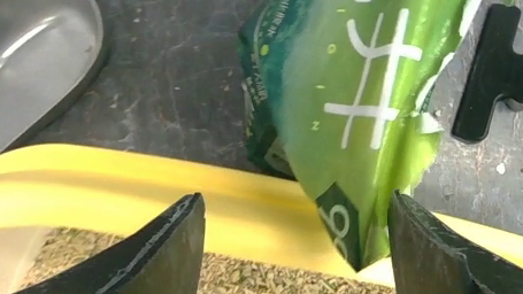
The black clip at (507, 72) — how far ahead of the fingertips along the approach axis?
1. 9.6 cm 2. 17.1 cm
2
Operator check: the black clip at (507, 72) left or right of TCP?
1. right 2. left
1
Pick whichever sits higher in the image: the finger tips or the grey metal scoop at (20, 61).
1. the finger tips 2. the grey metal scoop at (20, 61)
2
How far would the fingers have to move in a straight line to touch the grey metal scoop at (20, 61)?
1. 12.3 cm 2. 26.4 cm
2
